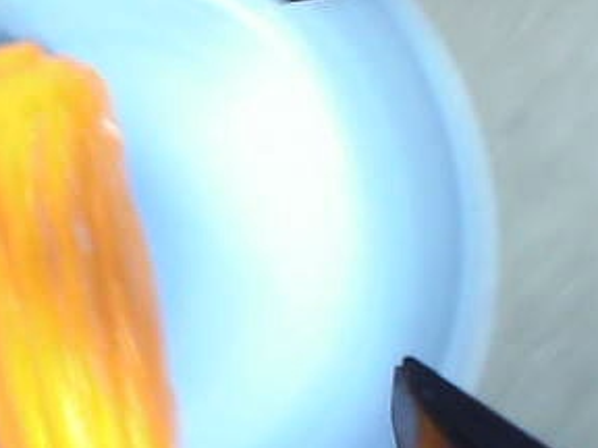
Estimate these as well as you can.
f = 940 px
Query: For this image, determine the depth of point (252, 81).
1. 18.8 centimetres
2. 77.6 centimetres
3. 30.1 centimetres
4. 48.3 centimetres
Result: 3
Query: Which is nearer in depth, point (408, 266) or point (198, 281)?
1. point (198, 281)
2. point (408, 266)
Result: 1
Query: The plate at (324, 204) and point (572, 38): which is further from the camera?
1. point (572, 38)
2. the plate at (324, 204)
Result: 1
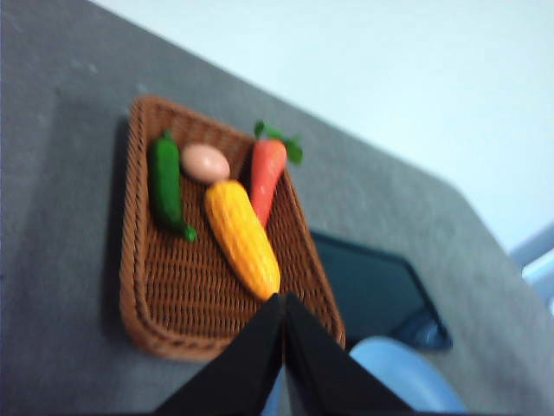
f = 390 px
Query: For this image, determine the depth of the green pepper at (166, 184).
1. 65.2 centimetres
2. 38.7 centimetres
3. 23.0 centimetres
Result: 2
Query: Which is nearer in depth, the pinkish egg at (205, 161) or point (370, 198)?
1. the pinkish egg at (205, 161)
2. point (370, 198)
Result: 1
Query: The carrot at (267, 173) and the corn at (243, 237): which is further from the camera?
1. the carrot
2. the corn
Result: 1
